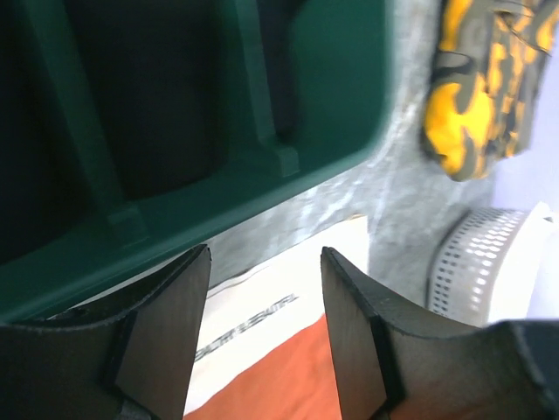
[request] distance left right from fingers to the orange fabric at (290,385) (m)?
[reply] For the orange fabric at (290,385): 0.017 metres to the right.
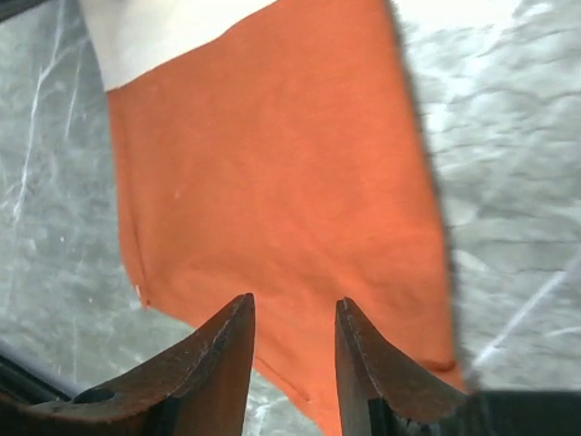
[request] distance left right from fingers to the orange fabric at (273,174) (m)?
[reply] For the orange fabric at (273,174): 0.013 metres to the left.
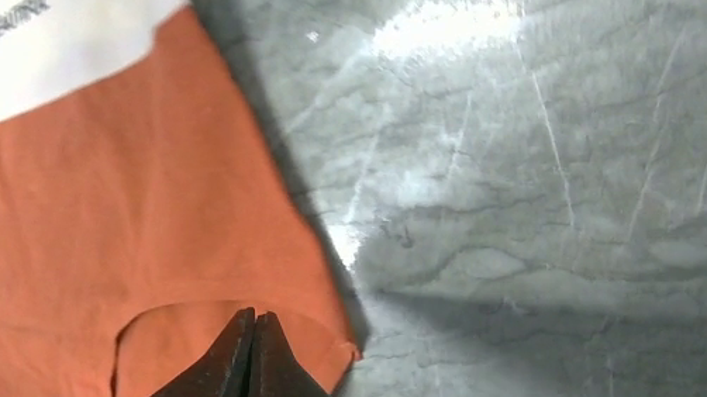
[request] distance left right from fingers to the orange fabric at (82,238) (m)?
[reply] For the orange fabric at (82,238): 0.078 metres to the left.
